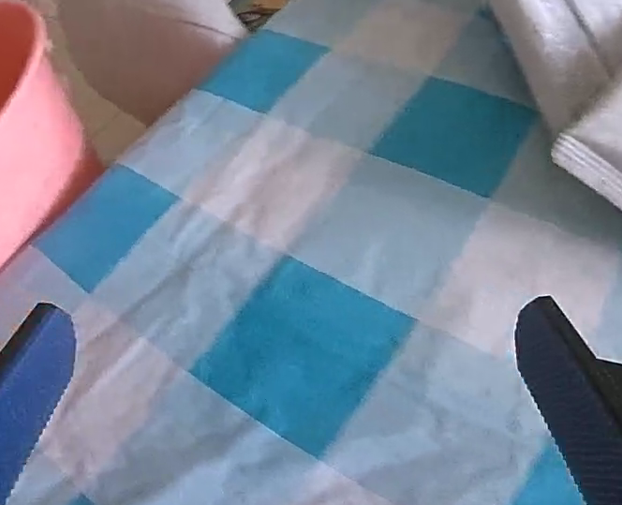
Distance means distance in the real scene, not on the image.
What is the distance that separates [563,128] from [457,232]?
0.194 ft

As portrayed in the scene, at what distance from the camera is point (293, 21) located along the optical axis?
30.1cm

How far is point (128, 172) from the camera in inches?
9.88

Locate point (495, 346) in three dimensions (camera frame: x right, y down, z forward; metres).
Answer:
(0.058, 0.031, 0.177)

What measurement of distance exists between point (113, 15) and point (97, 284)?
0.23 metres

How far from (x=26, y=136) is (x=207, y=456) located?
15.4 cm

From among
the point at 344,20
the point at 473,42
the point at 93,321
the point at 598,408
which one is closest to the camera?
the point at 598,408

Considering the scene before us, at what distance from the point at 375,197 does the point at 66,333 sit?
0.454 ft

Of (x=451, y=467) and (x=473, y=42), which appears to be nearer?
(x=451, y=467)

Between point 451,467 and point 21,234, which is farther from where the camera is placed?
point 21,234

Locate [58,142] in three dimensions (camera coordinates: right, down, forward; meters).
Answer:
(-0.121, -0.049, 0.254)

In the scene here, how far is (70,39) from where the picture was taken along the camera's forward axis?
1.465 feet

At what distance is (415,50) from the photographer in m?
0.27

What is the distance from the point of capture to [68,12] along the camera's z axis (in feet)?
1.36

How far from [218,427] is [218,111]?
5.94 inches

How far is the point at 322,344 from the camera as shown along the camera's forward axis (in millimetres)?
189

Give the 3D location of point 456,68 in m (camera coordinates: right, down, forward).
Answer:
(0.069, -0.085, 0.256)

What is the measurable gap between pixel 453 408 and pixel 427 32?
0.19 metres

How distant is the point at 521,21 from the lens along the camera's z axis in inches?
8.53

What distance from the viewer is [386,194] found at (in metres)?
0.22

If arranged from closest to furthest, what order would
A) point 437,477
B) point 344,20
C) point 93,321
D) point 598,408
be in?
point 598,408
point 437,477
point 93,321
point 344,20

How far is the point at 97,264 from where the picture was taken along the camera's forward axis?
22.3cm

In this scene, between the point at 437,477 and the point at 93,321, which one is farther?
the point at 93,321
